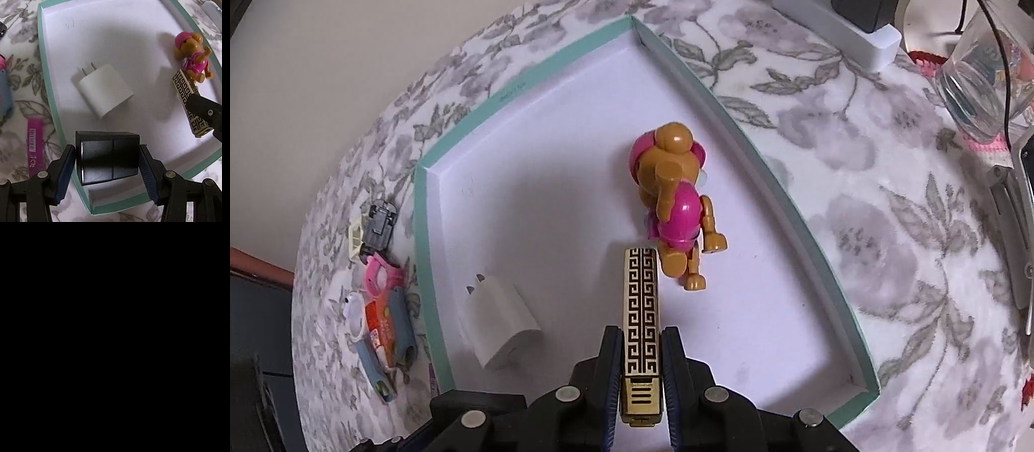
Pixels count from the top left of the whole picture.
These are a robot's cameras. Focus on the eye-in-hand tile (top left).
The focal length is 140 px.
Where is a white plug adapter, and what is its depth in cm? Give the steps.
Position in the image: (105, 90)
Endpoints: (86, 102), (121, 77)
Apparent span = √((121 − 86)² + (102 − 77)²) = 43 px
Real span ≈ 4.1 cm
Depth = focal length × real span / apparent span = 140 × 4.1 / 43 = 13.3 cm
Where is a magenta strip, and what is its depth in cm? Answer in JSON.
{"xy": [34, 144], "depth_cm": 13.6}
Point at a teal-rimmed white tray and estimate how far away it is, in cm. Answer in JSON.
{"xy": [42, 31], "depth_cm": 14.7}
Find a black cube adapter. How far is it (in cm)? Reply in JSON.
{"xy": [108, 156], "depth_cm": 9.9}
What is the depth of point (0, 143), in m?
0.143
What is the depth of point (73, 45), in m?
0.164
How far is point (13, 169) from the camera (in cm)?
13.8
